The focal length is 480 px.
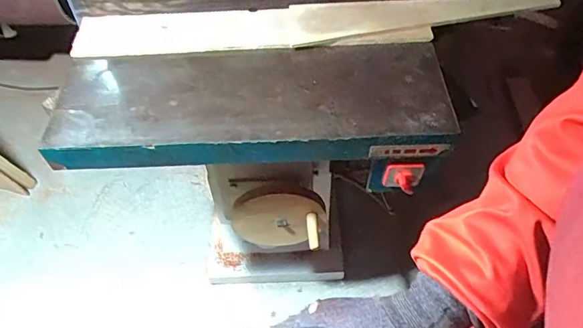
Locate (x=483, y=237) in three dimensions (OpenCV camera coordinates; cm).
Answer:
(13.8, 5.3, 34.3)

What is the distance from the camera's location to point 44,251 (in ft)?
4.797

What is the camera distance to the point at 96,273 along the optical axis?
4.786ft

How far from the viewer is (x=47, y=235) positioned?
4.888ft

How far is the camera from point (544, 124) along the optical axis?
0.347m

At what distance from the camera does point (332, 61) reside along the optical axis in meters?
0.812

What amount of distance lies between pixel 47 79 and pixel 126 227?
0.799 metres

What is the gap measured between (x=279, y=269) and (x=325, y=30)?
776 millimetres

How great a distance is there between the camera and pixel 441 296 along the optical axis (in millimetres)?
344

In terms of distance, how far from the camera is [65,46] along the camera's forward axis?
6.702 ft

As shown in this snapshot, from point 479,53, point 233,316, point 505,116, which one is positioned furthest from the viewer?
point 505,116

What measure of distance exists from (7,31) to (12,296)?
0.842 meters

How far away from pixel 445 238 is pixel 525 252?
5.5 centimetres

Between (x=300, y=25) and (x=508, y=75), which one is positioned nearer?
(x=300, y=25)

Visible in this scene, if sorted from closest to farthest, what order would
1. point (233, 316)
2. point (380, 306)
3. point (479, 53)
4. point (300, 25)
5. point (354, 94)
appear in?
point (380, 306)
point (354, 94)
point (300, 25)
point (233, 316)
point (479, 53)

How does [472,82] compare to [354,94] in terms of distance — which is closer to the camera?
[354,94]

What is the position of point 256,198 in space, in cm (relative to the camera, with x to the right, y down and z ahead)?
(-6.7, 6.6, 91.7)

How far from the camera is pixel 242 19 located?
87.8cm

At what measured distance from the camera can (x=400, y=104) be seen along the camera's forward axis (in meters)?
0.742

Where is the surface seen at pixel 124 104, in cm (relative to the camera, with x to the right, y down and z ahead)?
(-26.1, -9.4, 74.7)

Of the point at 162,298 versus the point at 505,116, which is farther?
the point at 505,116

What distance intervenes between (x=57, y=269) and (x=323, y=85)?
1.109 m

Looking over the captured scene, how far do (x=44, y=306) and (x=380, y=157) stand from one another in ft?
3.817
